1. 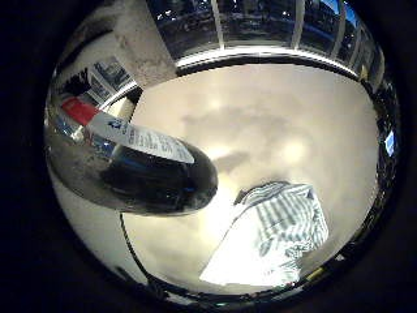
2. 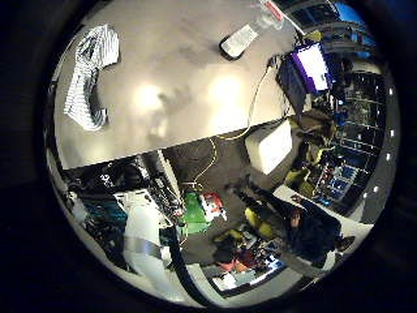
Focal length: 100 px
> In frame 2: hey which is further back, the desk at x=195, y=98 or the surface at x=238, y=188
the surface at x=238, y=188
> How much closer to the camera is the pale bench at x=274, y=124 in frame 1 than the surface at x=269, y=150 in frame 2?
75.2 cm
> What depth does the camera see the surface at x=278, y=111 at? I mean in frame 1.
about 25.0 cm
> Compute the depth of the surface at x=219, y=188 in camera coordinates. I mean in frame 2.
about 122.3 cm
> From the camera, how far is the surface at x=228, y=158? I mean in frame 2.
about 120.2 cm
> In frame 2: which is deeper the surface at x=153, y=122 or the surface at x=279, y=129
the surface at x=279, y=129
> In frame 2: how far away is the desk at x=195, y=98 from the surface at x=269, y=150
about 97.1 cm
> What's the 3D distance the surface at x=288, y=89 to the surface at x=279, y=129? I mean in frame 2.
about 68.7 cm
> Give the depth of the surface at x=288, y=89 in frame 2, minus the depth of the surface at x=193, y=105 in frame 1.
14.5 cm
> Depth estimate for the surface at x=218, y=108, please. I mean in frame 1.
about 27.8 cm
